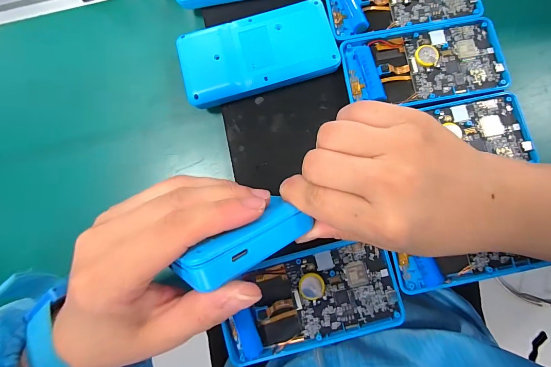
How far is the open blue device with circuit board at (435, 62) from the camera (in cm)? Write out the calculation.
Endpoints: (345, 80), (502, 53)
Physical size ≈ 13.9 cm
Size in the image = √((502 - 345)² + (80 - 53)²) = 159 px
Focal length ≈ 310 px
Distance from the camera = focal length · physical size / size in the image = 310 · 13.9 / 159 = 27.1 cm
